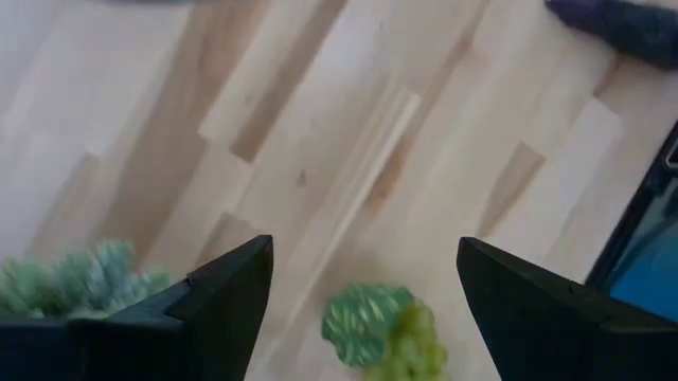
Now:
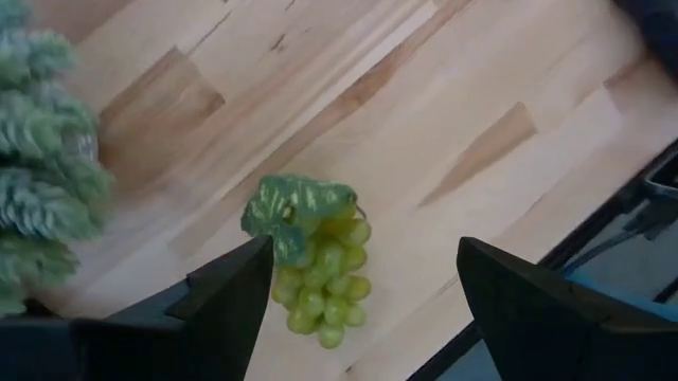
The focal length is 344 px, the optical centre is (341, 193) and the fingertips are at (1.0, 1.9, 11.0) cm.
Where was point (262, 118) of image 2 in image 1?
[309, 239]
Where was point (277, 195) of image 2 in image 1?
[347, 312]
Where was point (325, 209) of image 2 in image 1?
[391, 316]
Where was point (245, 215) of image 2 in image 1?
[323, 328]
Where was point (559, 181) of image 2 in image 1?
[583, 192]
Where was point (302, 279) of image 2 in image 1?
[389, 368]
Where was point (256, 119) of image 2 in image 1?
[306, 241]
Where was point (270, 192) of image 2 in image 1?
[340, 309]
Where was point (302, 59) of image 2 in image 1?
[325, 182]
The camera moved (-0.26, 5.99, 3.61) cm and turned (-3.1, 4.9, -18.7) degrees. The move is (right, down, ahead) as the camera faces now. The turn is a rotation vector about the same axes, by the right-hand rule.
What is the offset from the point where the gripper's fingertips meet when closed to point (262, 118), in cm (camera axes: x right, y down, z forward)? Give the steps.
In image 1: (309, 239)
Lens distortion: small
Without the rotation = (309, 239) rotated by (3.1, -4.9, 18.7) degrees = (270, 203)
Disparity in y = 203 − 118 = 85 px
Pixels from centre = 203 − 193 = 10 px
Depth = (focal length × move down − pixels from centre × move ahead) / disparity = (344 × 5.99 − 10 × 3.61) / 85 = (2060.56 − 36.1) / 85 = 2024.46 / 85 = 23.8 cm
Right of the camera = (x − centre x) × depth / focal length = (262 − 341) × 23.8 / 344 = -5.5 cm
Down from the camera = (y − centre y) × depth / focal length = (118 − 193) × 23.8 / 344 = -5.2 cm
Offset = (right, down, depth) − fingertips = (-5.5, -5.2, 23.8) − (1.0, 1.9, 11.0) = (-6.5, -7.1, 12.8) cm
Between the fingers? no
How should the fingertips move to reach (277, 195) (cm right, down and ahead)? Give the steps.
In image 1: (347, 312)
Lens distortion: small
Without the rotation = (347, 312) rotated by (3.1, -4.9, 18.7) degrees = (283, 284)
Disparity in y = 284 − 195 = 89 px
Pixels from centre = 284 − 193 = 91 px
Depth = (focal length × move down − pixels from centre × move ahead) / disparity = (344 × 5.99 − 91 × 3.61) / 89 = (2060.56 − 328.51) / 89 = 1732.05 / 89 = 19.5 cm
Right of the camera = (x − centre x) × depth / focal length = (277 − 341) × 19.5 / 344 = -3.6 cm
Down from the camera = (y − centre y) × depth / focal length = (195 − 193) × 19.5 / 344 = 0.1 cm
Offset = (right, down, depth) − fingertips = (-3.6, 0.1, 19.5) − (1.0, 1.9, 11.0) = (-4.6, -1.8, 8.5) cm
Between the fingers? no
